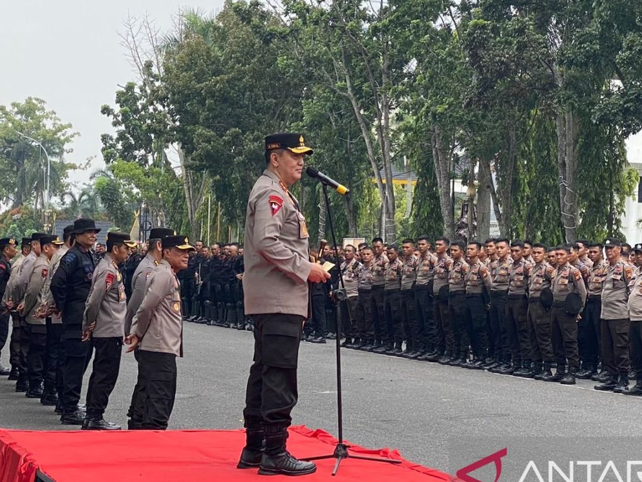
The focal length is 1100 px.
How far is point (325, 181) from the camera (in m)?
6.781
